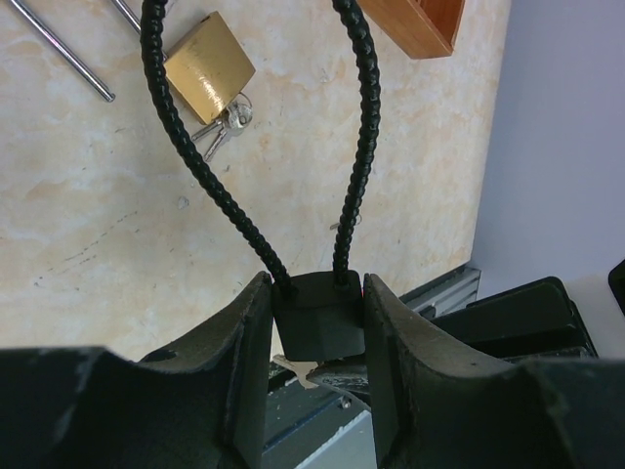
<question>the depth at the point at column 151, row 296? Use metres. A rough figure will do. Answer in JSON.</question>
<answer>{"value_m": 0.26}</answer>
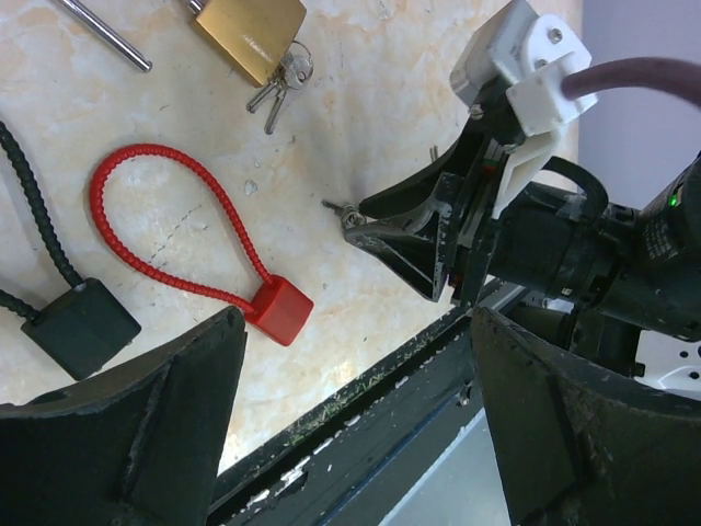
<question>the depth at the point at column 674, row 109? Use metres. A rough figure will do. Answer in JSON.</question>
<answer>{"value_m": 0.60}</answer>
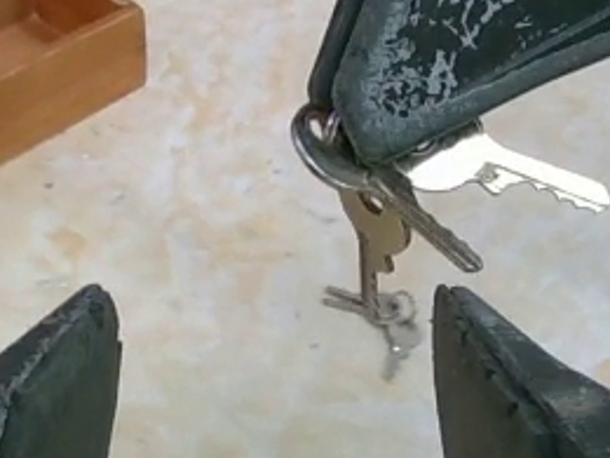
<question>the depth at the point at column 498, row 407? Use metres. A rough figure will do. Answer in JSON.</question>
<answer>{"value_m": 0.10}</answer>
